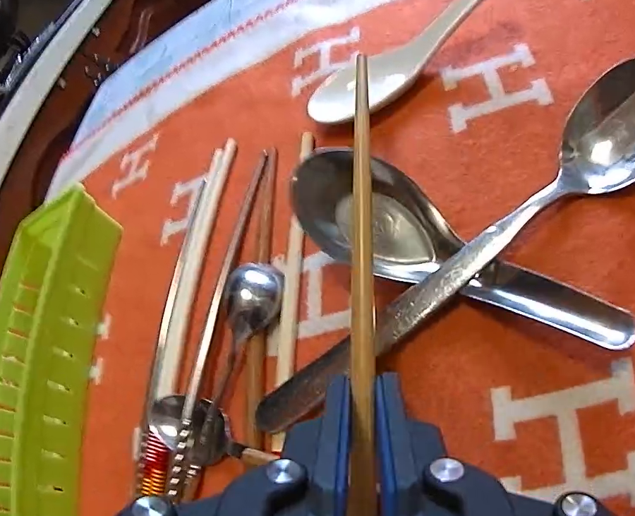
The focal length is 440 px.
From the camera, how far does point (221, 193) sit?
9.12 inches

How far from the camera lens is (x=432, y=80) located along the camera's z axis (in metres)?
0.188

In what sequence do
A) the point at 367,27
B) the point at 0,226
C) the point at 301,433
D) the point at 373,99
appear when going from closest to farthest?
1. the point at 301,433
2. the point at 373,99
3. the point at 367,27
4. the point at 0,226

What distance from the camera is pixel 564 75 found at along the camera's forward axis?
0.152m

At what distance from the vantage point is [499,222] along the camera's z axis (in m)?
0.137

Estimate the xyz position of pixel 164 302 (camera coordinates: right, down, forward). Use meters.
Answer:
(-0.083, 0.023, 0.223)

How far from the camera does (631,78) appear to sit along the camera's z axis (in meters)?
0.115

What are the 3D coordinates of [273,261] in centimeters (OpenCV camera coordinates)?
(-2.0, 0.2, 19.2)

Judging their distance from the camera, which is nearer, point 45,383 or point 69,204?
point 45,383

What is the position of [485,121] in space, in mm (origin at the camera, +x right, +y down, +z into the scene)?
(68, -57, 163)

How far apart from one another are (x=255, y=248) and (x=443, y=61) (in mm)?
129

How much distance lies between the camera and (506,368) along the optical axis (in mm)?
121

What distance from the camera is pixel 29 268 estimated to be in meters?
0.306

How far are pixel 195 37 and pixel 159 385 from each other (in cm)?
35.3

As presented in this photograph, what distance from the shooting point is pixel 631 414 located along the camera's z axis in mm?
94

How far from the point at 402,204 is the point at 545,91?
0.083m

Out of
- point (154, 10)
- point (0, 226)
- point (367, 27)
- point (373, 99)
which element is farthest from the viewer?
point (154, 10)

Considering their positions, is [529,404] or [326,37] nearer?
[529,404]

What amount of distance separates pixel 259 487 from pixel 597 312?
10.0cm

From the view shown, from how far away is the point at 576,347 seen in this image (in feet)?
0.366

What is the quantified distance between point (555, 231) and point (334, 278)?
0.279ft

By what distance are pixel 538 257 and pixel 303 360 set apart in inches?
3.67

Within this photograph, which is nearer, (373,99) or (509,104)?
(509,104)
